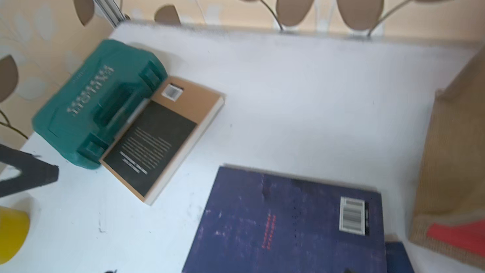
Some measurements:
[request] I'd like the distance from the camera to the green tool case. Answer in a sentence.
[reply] The camera depth at the green tool case is 43 cm.
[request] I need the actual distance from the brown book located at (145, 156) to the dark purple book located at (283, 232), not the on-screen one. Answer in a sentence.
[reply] The brown book located at (145, 156) and the dark purple book located at (283, 232) sit about 26 cm from each other.
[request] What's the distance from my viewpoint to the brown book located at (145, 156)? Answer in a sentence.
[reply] The camera is separated from the brown book located at (145, 156) by 39 cm.
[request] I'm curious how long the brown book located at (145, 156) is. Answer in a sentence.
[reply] The real-world length of the brown book located at (145, 156) comes to approximately 22 cm.
